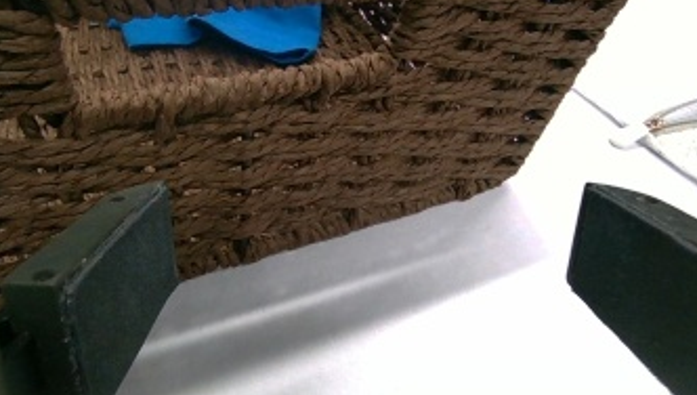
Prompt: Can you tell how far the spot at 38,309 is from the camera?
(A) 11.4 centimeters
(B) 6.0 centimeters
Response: (B) 6.0 centimeters

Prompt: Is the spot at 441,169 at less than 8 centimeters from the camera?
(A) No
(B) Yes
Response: (A) No

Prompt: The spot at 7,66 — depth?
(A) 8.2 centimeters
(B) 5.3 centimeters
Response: (A) 8.2 centimeters

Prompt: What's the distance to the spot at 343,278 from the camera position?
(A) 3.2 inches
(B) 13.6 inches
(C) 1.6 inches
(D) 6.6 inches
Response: (D) 6.6 inches

